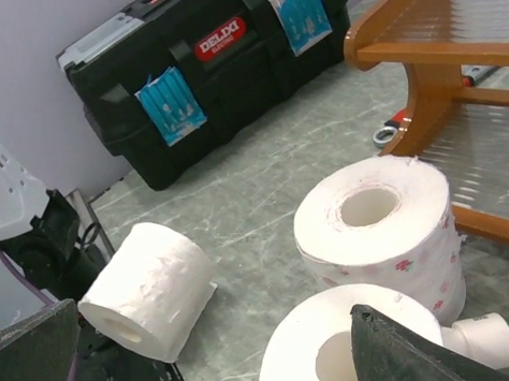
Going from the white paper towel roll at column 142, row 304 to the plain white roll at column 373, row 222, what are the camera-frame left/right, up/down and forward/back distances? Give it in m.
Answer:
right by 0.186, up by 0.069, back by 0.087
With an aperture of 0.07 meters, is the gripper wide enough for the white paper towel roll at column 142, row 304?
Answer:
no
